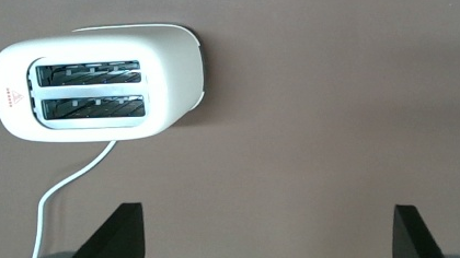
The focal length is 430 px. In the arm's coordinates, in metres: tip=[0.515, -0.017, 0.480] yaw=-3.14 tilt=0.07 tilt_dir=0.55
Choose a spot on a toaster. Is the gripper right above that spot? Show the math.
Toaster: pixel (94, 82)
Spot straight below the gripper: (307, 71)
Gap right in the image ≈ -0.263 m
Gap up in the image ≈ 0.005 m (as if seen from straight overhead; perspective puts the point's pixel below the landing spot)
Image right, in the arm's axes = (cos(yaw), sin(yaw)) = (cos(-3.14), sin(-3.14)) = (-1.000, -0.002)
Image up, in the arm's axes = (-sin(yaw), cos(yaw)) = (0.002, -1.000)
Move = gap right · image right + gap up · image up = -0.263 · (-1.000, -0.002) + 0.005 · (0.002, -1.000) = (0.263, -0.004) m
New position = tip + move = (0.515, -0.017) + (0.263, -0.004) = (0.778, -0.021) m
Distance to move = √(0.263² + (-0.004)²) = 0.263 m
Lined up (within 0.02 m)? 0.263 ≥ 0.02, so no
